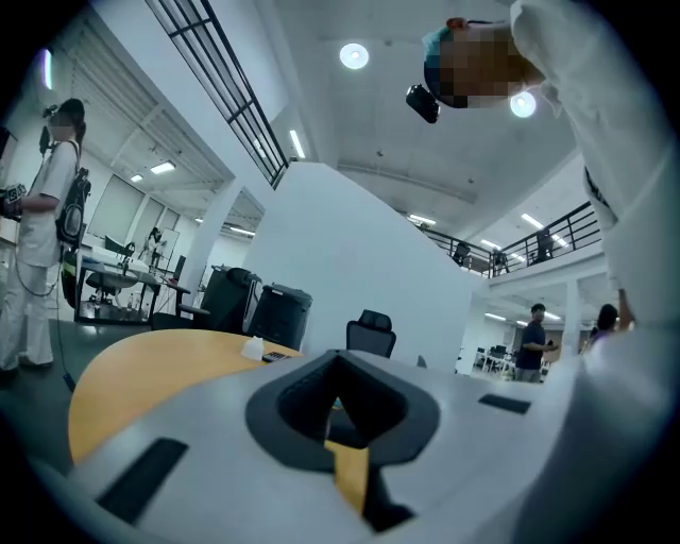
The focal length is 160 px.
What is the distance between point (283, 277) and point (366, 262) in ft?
4.296

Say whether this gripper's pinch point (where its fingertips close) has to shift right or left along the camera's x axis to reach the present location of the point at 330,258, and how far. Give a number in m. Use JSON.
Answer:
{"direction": "left", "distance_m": 0.147}

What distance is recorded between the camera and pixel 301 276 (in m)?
2.424

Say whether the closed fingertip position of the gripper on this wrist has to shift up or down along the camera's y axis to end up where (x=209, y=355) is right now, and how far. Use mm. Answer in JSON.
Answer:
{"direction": "down", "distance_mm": 263}

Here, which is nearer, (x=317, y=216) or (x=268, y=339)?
(x=268, y=339)

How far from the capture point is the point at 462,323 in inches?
82.10

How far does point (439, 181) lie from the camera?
4.637 metres

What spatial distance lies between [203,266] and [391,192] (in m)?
6.501

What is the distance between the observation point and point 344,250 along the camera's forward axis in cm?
245.2

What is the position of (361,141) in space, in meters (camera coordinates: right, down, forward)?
(0.696, -4.145, 4.281)

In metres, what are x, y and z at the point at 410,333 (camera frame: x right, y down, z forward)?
(1.021, 0.897, 2.123)

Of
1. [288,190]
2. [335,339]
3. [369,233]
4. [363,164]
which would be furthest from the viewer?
[363,164]

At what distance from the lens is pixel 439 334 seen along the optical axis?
2082 millimetres

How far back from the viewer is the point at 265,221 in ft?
8.863

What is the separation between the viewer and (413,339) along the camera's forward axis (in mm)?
2100

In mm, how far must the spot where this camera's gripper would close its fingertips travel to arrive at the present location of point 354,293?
2226

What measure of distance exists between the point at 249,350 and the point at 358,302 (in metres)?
1.810

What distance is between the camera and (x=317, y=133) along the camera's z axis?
3.488 meters

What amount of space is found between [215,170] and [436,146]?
5.477 metres

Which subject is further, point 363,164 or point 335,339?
point 363,164

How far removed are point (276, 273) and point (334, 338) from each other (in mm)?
1342

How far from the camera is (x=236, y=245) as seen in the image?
529.5 cm

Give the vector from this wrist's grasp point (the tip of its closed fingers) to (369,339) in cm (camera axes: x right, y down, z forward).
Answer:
(27.0, 59.8, 133.4)

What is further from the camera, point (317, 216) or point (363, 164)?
point (363, 164)

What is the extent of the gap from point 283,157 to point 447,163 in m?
4.743

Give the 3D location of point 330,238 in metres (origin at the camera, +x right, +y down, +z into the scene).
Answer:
(-0.144, -0.521, 2.509)

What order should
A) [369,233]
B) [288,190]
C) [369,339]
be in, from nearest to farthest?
[369,339] < [369,233] < [288,190]
